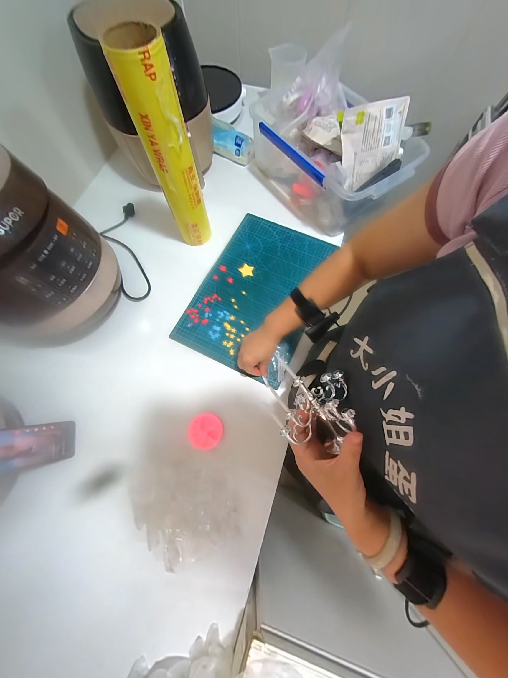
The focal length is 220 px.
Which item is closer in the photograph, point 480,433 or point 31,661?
point 480,433

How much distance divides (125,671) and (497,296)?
2.445 ft

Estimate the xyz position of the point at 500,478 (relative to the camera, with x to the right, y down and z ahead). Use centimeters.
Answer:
(16.2, 9.2, 14.5)

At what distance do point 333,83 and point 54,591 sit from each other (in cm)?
135.2

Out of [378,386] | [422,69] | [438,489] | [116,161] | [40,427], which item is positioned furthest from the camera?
[422,69]

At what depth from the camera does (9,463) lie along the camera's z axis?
0.383 m

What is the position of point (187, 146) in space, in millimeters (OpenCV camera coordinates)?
(-132, -382, 437)

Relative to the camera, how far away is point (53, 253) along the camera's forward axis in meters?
0.394

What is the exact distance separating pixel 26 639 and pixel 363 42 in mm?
1498

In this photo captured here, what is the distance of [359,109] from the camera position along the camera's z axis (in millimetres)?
469

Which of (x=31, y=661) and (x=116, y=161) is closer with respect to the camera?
(x=31, y=661)

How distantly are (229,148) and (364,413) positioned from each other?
905mm

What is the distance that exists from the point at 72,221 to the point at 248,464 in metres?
0.614

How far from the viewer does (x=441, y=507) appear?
178 millimetres

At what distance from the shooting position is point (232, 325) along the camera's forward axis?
1.847ft

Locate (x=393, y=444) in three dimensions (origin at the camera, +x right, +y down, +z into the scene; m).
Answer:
(0.134, 0.101, 0.212)

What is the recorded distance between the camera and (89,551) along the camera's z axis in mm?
458

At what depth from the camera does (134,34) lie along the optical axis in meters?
0.341

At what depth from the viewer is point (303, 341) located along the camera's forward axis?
1.816 feet

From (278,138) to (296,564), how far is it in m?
1.050

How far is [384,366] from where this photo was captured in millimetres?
229

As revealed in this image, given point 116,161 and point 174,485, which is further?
point 116,161

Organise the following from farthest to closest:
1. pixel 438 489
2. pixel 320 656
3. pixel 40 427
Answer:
pixel 40 427 > pixel 320 656 > pixel 438 489
